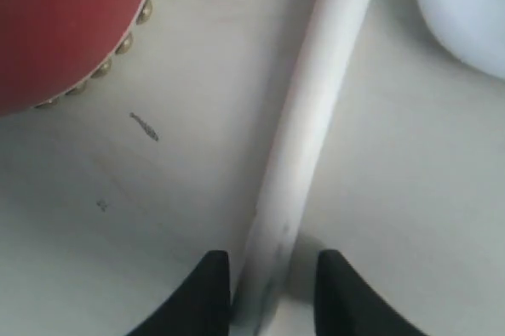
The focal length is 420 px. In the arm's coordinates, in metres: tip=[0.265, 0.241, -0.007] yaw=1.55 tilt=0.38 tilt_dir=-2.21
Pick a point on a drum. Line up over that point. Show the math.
Drum: pixel (65, 26)
Where the gripper would land: (280, 277)
Gap right in the picture ≈ -0.050 m
Gap up in the picture ≈ 0.068 m
Picture right, in the arm's axes = (cos(yaw), sin(yaw)) = (cos(1.55), sin(1.55)) = (0.021, 1.000)
Picture up, in the arm's axes = (-sin(yaw), cos(yaw)) = (-1.000, 0.021)
Move = gap right × picture right + gap up × picture up = -0.050 × (0.021, 1.000) + 0.068 × (-1.000, 0.021) = (-0.069, -0.049) m
Target = tip + move = (0.265, 0.241) + (-0.069, -0.049) = (0.196, 0.192) m
Distance to move = √((-0.069)² + (-0.049)²) = 0.085 m
Lined up already (within 0.02 m)? 0.085 ≥ 0.02, so no
